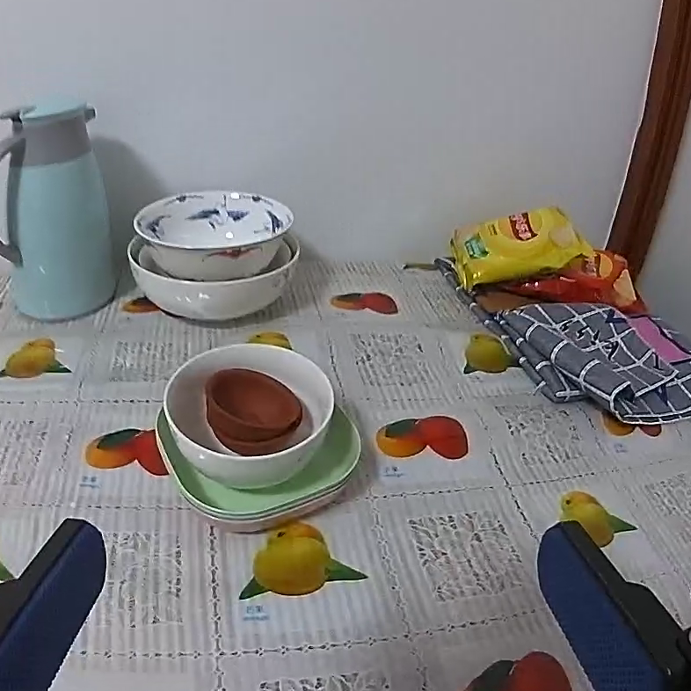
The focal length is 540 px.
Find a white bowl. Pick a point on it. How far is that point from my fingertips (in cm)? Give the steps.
Where the fingertips would meet: at (320, 516), depth: about 13.1 cm
White bowl: at (249, 470), depth: about 34.8 cm
Forward = object depth - fingertip depth = 34.8 - 13.1 = 21.7 cm
Right of the fingertips: about -4.7 cm
Down from the fingertips: about 2.8 cm
Straight-line distance = sqrt(forward^2 + right^2 + down^2) = sqrt(21.7^2 + (-4.7)^2 + 2.8^2) = 22.4 cm
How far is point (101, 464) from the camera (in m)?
0.409
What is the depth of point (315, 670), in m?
0.296
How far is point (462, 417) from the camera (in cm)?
49.4
